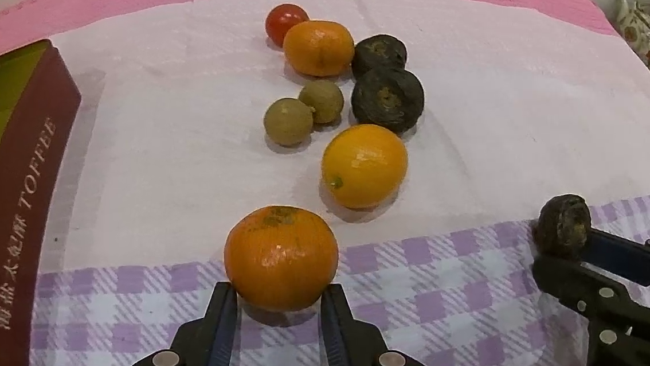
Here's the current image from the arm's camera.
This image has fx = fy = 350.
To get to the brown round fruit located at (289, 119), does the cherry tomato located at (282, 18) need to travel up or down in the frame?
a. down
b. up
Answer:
a.
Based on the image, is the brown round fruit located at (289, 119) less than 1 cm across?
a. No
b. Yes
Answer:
a.
